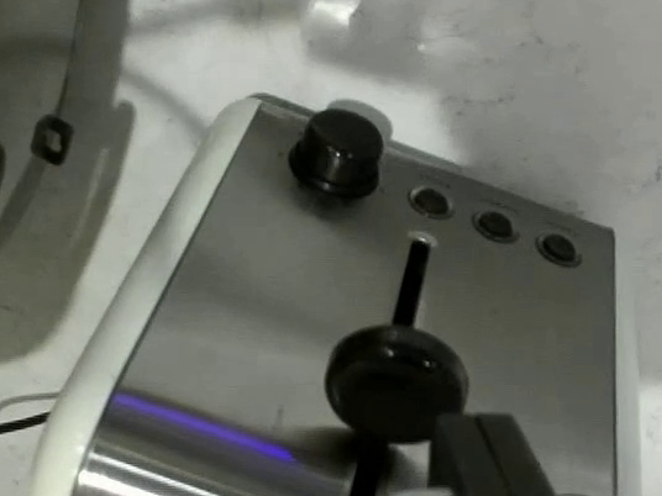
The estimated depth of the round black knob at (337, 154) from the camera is 27.5 centimetres.
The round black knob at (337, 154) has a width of 2.5 centimetres.
